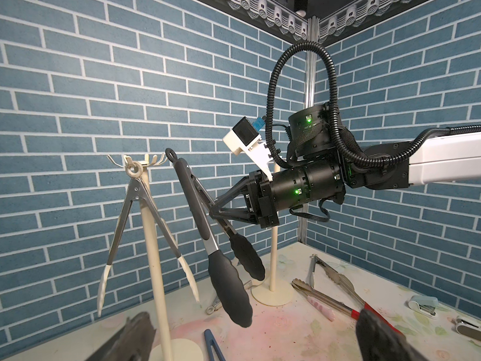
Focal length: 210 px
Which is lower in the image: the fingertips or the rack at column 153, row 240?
the fingertips

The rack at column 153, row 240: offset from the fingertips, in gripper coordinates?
0.166 metres left, 0.131 metres down and 0.214 metres forward

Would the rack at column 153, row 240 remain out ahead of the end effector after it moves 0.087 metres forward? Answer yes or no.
yes

